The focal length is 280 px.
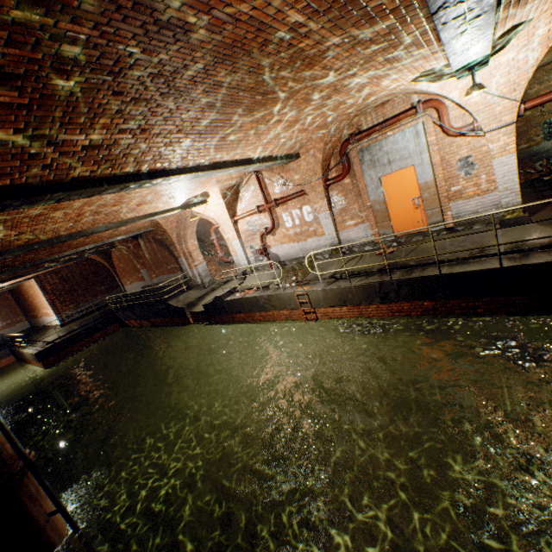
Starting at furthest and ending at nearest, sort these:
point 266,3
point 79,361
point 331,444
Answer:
point 79,361 → point 331,444 → point 266,3

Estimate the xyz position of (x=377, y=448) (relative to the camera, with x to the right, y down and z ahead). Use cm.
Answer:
(321, 547, 873)

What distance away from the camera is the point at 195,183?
9.49 m

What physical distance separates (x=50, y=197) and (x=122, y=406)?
1783 cm

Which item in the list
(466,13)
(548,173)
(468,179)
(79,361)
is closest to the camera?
(466,13)

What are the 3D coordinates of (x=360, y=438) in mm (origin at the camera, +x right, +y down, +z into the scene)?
(2818, 5449, 9250)

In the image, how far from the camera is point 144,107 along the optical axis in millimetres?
3410

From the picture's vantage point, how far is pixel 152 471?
11727 millimetres

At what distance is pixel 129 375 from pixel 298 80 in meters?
22.0

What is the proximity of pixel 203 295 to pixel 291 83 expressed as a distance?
12957 millimetres

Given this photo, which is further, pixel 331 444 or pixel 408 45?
pixel 331 444

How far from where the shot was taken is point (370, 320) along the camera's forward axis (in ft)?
28.6

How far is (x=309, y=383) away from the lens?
11.7 metres

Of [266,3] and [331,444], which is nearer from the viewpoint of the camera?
[266,3]

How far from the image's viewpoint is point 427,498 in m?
7.18

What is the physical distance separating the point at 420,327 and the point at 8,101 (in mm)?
9201

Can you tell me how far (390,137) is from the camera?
335 inches

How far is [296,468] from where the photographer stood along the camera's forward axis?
9.34m

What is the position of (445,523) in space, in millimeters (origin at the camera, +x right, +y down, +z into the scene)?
(4063, 5924, 6617)

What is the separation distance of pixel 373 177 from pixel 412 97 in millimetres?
2326

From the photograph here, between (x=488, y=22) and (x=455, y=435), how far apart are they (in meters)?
9.36

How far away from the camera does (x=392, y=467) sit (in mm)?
8086

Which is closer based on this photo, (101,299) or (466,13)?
(466,13)
